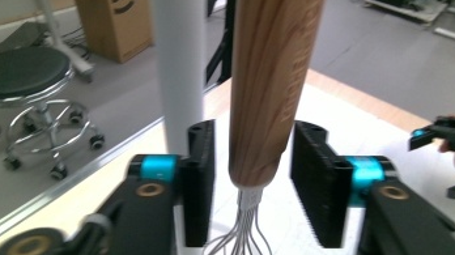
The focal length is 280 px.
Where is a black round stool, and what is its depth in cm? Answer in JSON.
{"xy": [16, 80], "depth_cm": 92.7}
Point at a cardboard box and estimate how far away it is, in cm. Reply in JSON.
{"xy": [114, 9], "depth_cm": 164.8}
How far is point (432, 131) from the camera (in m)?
0.45
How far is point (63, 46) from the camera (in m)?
1.77
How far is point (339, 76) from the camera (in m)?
2.17
